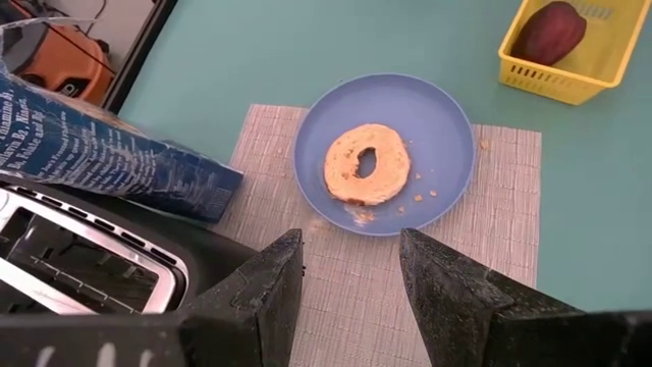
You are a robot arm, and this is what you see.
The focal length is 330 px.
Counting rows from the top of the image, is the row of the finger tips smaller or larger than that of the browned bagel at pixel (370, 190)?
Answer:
The row number is larger for the finger tips.
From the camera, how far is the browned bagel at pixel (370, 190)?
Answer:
That's 0.350 m.
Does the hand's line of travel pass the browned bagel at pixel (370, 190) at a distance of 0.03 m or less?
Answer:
No
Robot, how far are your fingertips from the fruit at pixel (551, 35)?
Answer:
Around 0.369 m, I'd say.
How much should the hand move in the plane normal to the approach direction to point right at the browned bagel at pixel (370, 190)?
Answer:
The alignment correction needed for the browned bagel at pixel (370, 190) in the end effector's frame is 0.033 m right and 0.067 m down.
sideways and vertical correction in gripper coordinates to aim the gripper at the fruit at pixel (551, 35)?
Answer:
Aligning the claw with the fruit at pixel (551, 35) in the tool frame takes 0.223 m right and 0.088 m up.
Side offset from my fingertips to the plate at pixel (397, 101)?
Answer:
0.071 m right to line up with the plate at pixel (397, 101).
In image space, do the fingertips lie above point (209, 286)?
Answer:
Yes.
